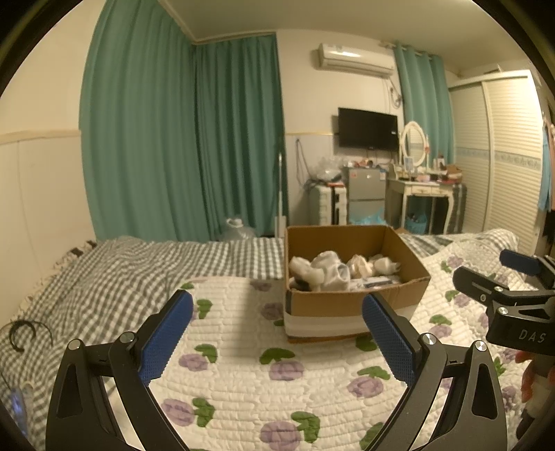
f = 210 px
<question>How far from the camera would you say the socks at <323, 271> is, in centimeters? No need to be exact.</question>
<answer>Roughly 34 cm</answer>
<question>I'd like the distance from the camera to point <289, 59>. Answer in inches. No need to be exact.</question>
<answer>Roughly 68 in</answer>
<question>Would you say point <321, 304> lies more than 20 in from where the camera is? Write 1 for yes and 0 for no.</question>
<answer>0</answer>
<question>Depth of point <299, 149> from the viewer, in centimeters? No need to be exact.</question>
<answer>Roughly 203 cm</answer>
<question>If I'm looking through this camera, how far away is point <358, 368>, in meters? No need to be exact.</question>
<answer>Roughly 0.22 m</answer>
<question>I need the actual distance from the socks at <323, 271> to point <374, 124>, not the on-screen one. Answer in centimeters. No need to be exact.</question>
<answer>Roughly 218 cm</answer>
